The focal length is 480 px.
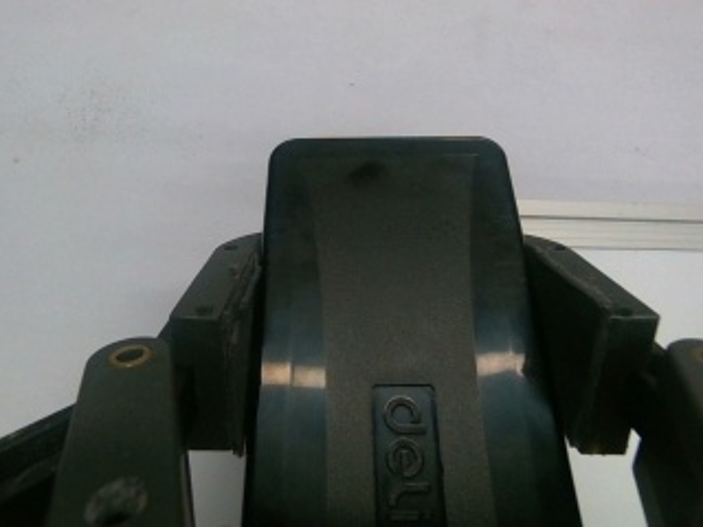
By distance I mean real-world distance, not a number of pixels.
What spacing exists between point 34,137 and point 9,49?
0.160 feet

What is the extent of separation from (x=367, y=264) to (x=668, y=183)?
0.155m

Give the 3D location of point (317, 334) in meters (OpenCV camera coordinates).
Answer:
(-0.006, 0.012, 0.077)

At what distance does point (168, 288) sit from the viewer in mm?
139

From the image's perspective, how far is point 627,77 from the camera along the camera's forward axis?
0.684 ft

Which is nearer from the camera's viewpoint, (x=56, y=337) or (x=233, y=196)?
(x=56, y=337)

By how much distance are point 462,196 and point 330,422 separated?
48mm

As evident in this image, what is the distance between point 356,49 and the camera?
0.199m

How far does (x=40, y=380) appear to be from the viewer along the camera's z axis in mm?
123

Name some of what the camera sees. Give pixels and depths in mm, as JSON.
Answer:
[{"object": "dark eraser", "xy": [389, 319], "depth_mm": 78}]

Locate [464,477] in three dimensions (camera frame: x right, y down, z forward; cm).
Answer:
(1.6, 3.1, 6.8)

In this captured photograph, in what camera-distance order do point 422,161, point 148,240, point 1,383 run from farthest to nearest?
1. point 148,240
2. point 1,383
3. point 422,161

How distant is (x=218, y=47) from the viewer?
0.190 metres

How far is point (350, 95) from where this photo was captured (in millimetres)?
185

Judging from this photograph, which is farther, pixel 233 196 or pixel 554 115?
pixel 554 115

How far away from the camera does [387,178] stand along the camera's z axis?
3.62 inches

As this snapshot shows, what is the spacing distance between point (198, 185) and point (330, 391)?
107mm

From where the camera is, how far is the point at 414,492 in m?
0.067
